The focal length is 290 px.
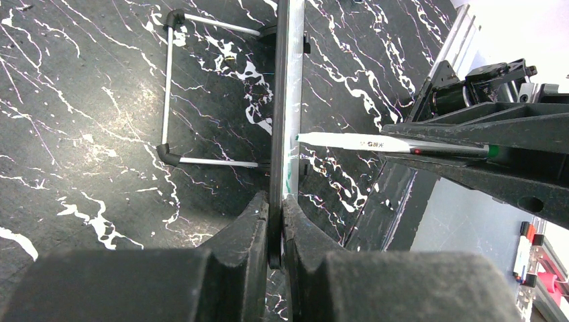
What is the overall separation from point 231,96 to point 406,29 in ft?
1.236

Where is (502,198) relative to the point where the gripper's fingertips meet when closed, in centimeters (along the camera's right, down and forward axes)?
(11.9, 0.0, 0.0)

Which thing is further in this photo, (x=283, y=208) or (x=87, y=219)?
(x=87, y=219)

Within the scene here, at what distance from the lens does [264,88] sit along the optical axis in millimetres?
345

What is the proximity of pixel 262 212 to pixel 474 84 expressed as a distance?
1.566ft

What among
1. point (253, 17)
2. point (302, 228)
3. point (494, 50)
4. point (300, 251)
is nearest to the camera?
point (300, 251)

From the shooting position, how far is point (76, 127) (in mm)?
245

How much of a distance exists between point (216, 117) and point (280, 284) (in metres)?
0.202

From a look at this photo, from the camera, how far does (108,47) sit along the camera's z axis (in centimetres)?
26.3

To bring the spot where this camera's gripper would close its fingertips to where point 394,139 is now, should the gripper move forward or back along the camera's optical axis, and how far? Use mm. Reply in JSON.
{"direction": "forward", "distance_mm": 29}

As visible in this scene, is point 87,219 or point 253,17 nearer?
point 87,219

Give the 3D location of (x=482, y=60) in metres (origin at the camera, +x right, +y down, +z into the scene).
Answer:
(0.466, -0.237, 0.656)

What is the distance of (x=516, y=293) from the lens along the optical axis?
63.8 cm

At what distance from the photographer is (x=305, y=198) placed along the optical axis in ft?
1.188

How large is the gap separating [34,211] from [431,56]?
24.90 inches

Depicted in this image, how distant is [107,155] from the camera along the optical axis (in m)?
0.255

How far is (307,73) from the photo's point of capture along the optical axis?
38.4 cm

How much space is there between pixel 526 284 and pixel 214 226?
0.746m

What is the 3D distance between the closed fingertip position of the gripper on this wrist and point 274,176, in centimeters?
2.6

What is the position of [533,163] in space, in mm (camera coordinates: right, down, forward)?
(141, 0, 159)

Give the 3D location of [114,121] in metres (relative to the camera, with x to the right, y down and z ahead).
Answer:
(-0.149, -0.039, 0.261)

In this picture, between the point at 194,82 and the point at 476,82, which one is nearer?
the point at 194,82

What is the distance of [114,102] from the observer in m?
0.262

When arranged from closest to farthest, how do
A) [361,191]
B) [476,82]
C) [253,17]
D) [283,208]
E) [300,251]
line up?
[300,251] → [283,208] → [253,17] → [361,191] → [476,82]

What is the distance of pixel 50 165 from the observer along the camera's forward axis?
9.19 inches

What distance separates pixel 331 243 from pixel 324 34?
38.8 centimetres

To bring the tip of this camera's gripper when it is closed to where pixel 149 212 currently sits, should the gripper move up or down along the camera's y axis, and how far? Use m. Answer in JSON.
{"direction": "down", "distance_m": 0.028}
